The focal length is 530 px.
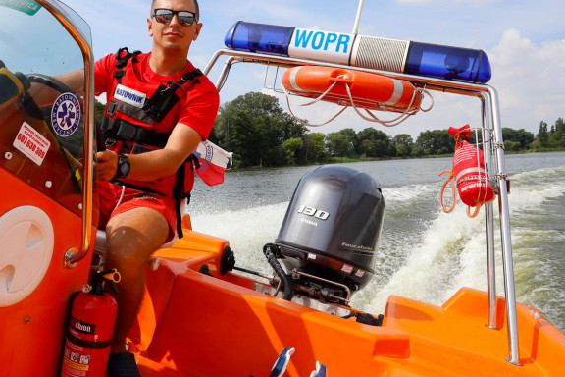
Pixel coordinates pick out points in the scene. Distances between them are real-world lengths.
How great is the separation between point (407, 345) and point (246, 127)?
11.5 metres

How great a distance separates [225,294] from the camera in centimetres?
224

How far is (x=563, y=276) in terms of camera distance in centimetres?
640

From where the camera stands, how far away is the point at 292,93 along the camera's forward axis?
122 inches

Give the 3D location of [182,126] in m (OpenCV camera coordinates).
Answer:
(-0.39, -0.24, 1.99)

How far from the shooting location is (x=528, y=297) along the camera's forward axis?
19.4 feet

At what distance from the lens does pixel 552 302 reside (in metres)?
5.63

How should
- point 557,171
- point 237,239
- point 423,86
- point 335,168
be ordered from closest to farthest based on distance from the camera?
point 423,86
point 335,168
point 237,239
point 557,171

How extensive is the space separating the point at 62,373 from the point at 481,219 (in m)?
8.75

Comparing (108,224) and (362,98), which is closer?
(108,224)

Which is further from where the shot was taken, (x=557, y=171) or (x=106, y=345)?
(x=557, y=171)

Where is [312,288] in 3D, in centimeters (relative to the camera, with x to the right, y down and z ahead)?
(17, 61, 330)

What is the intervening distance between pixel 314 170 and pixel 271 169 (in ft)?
54.4

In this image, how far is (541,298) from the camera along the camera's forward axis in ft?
19.0

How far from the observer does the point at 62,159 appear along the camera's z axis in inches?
55.9

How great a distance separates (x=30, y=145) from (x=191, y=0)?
3.98 feet

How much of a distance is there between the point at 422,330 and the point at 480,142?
966mm

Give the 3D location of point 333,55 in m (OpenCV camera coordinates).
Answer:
(0.27, -0.73, 2.92)

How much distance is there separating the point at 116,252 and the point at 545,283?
560 cm

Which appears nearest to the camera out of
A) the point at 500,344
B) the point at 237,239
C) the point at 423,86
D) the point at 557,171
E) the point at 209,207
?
the point at 500,344

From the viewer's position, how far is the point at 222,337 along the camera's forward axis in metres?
2.23

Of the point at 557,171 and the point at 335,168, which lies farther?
the point at 557,171

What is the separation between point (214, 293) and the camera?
2248 millimetres
